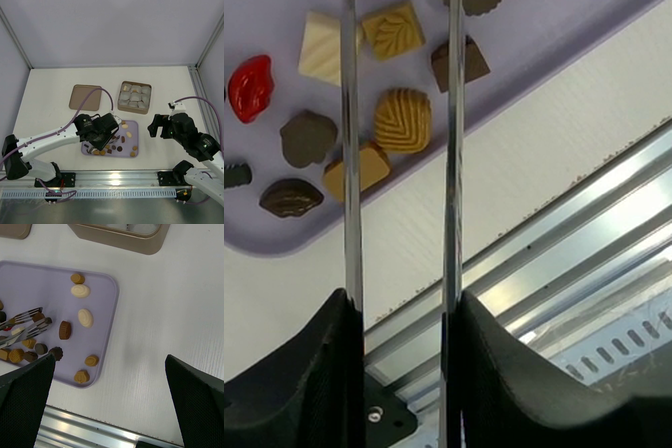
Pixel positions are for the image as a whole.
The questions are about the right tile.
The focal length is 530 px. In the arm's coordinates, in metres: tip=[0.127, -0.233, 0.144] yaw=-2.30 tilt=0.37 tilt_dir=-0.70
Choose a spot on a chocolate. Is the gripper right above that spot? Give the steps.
Chocolate: pixel (402, 116)
Going straight down, the gripper lands at: (407, 155)
Offset right in the picture ≈ -0.003 m
Offset up in the picture ≈ 0.021 m
Picture right, in the arm's axes = (cos(yaw), sin(yaw)) = (cos(-2.30), sin(-2.30)) = (-0.666, -0.746)
Picture up, in the arm's axes = (-sin(yaw), cos(yaw)) = (0.746, -0.666)
Move = offset right × picture right + offset up × picture up = -0.003 × (-0.666, -0.746) + 0.021 × (0.746, -0.666) = (0.018, -0.012) m
Target = tip + move = (0.127, -0.233) + (0.018, -0.012) = (0.145, -0.245) m
Distance to move = √(0.018² + (-0.012)²) = 0.022 m
Lined up (within 0.02 m)? 0.022 ≥ 0.02, so no
